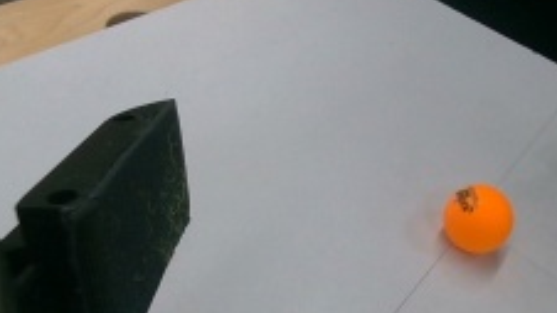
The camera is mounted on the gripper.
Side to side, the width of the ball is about 0.040 m.
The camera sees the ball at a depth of 0.298 m.
